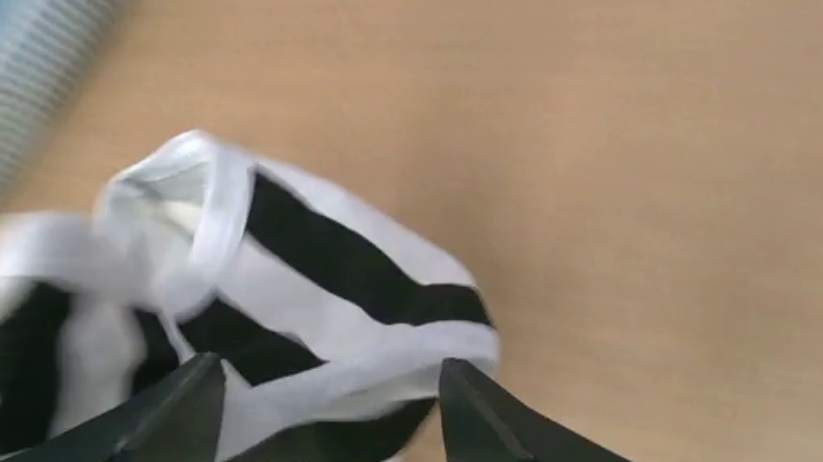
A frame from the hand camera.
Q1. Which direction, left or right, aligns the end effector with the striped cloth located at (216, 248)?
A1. left

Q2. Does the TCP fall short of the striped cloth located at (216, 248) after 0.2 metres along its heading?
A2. No

